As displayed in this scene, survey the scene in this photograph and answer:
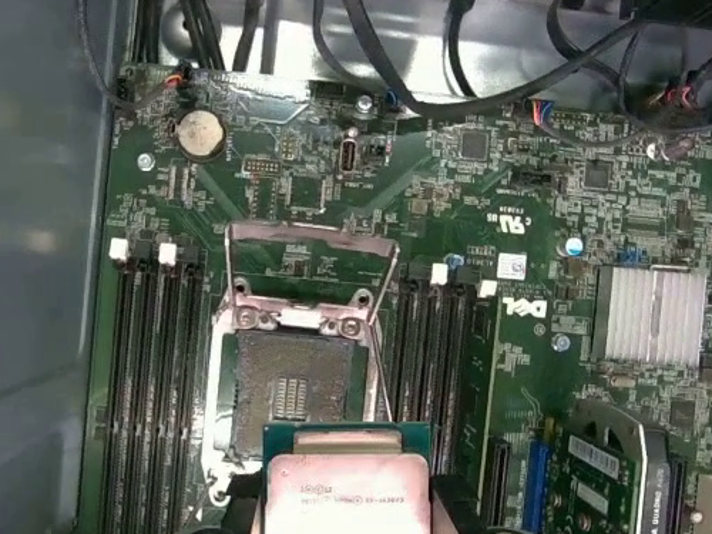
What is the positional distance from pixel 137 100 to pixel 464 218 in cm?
15.7

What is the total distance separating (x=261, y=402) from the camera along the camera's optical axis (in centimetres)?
24.8

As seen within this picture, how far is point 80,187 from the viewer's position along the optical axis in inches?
8.83

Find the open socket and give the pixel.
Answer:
(289,393)

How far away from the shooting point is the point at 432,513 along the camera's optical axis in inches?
5.51

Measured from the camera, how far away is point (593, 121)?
26.9 centimetres

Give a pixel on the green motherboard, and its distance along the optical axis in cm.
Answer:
(503,202), 26.5 cm

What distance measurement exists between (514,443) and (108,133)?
232 mm

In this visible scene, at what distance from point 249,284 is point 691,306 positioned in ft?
0.651

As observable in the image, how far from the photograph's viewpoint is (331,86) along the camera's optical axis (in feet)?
0.827

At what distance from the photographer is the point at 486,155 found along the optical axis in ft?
0.866

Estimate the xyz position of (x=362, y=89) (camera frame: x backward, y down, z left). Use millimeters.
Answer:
(-258, -81, -3)

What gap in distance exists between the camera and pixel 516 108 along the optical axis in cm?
26.6

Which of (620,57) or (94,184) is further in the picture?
(620,57)

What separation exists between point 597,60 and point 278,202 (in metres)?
0.155

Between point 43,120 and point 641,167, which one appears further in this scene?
point 641,167

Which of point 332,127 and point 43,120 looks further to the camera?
point 332,127

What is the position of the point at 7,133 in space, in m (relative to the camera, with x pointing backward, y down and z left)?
(-0.164, -0.041, 0.106)

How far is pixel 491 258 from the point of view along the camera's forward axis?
264mm
